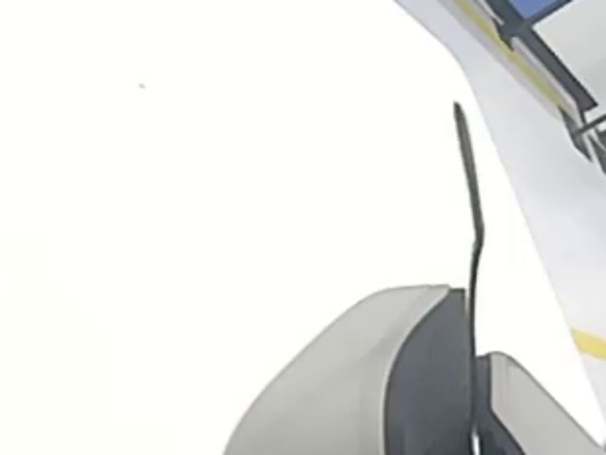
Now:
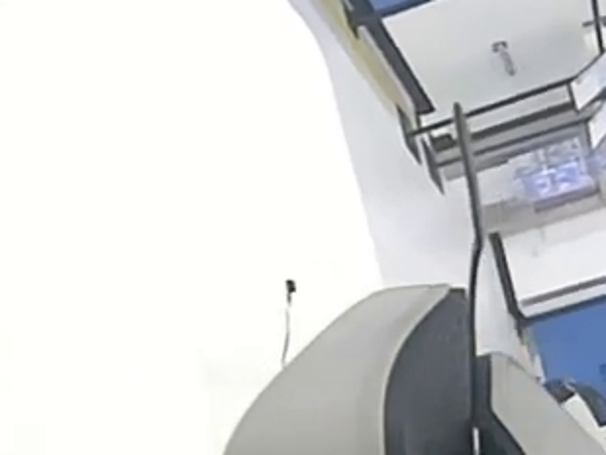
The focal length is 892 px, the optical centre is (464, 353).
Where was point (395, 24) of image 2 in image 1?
[546, 28]
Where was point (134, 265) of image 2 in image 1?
[297, 295]
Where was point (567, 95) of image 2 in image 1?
out of view
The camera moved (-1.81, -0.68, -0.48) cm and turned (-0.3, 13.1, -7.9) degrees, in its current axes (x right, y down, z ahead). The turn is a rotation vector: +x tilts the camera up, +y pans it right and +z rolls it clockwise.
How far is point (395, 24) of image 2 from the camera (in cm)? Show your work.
Same point in image 1: (546, 28)
Lens distortion: small
With the camera's turn undone = (546, 28) rotated by (0.3, -13.1, 7.9) degrees = (386, 23)
Parallax in x = 386 - 395 = -9 px, too small to triangulate
Estimated depth ~ 353.4 cm
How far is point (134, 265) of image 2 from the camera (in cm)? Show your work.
Same point in image 1: (297, 295)
Lens distortion: small
With the camera's turn undone = (297, 295) rotated by (0.3, -13.1, 7.9) degrees = (84, 247)
Parallax in x = 84 - 134 = -50 px
Pixels from centre = 84 - 464 = -380 px
Depth = (focal length * move right - pixels from centre * move ahead) / parallax = (892 * (-1.81) - (-380) * (-0.48)) / (-50) = (-1614.52 - 182.4) / (-50) = -1796.92 / (-50) = 35.9 cm
